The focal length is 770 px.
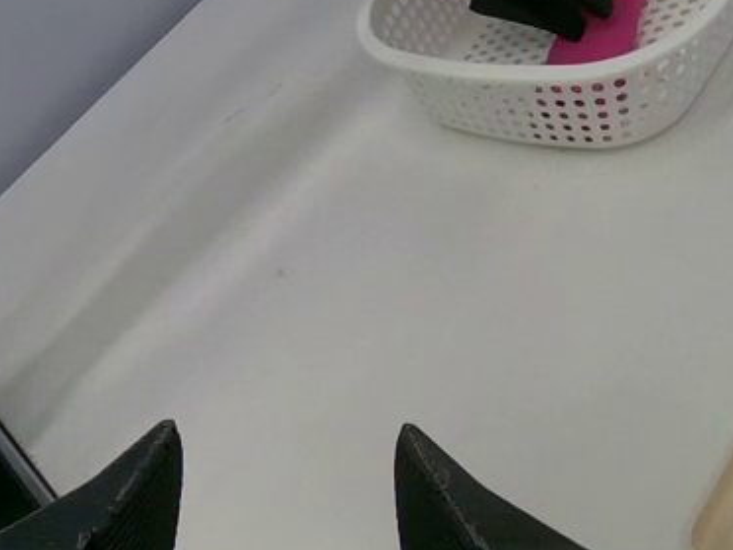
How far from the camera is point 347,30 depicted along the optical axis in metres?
0.702

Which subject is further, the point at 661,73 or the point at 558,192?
the point at 558,192

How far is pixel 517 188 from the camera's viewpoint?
20.29 inches

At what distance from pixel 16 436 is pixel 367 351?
0.281m

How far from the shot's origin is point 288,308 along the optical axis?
526 mm

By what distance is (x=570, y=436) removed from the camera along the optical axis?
0.400 m

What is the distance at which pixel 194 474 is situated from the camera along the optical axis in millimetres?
470

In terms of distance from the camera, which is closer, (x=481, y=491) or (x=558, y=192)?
(x=481, y=491)

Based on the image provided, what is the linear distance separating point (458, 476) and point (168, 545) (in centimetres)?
5.2

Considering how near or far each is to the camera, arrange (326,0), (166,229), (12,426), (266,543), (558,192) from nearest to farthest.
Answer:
1. (266,543)
2. (558,192)
3. (12,426)
4. (166,229)
5. (326,0)

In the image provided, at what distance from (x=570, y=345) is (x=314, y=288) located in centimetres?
17.8

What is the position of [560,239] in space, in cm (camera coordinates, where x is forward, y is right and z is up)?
(47.8, 11.5, 2.0)

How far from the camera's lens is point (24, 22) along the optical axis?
29.81 inches

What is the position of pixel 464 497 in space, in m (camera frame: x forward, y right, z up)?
(0.104, 0.013, -0.030)

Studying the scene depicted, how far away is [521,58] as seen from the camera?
58.5 cm

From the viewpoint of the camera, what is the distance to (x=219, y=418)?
49.0 centimetres

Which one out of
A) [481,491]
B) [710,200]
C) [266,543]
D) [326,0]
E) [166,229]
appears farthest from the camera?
[326,0]

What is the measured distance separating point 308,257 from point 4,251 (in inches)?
13.20

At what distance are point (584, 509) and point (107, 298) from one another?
1.311 ft

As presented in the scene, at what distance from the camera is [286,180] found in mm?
609

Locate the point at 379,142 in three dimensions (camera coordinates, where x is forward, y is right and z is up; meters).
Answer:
(0.593, 0.008, 0.098)

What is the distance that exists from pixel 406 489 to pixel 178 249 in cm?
50.1

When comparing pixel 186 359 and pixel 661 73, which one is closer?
pixel 661 73
